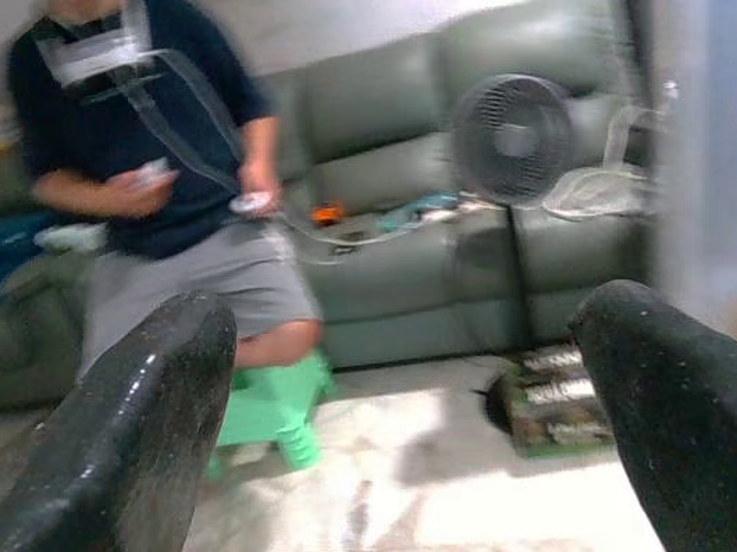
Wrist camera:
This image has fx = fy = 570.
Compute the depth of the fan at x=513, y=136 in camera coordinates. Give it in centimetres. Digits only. 103.3
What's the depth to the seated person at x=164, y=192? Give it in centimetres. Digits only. 111.8
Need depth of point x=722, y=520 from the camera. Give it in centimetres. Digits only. 6.5
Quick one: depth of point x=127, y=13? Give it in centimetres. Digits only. 101.1
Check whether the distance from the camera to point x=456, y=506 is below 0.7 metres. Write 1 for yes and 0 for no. 0
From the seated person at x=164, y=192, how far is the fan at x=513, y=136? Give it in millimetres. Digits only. 681
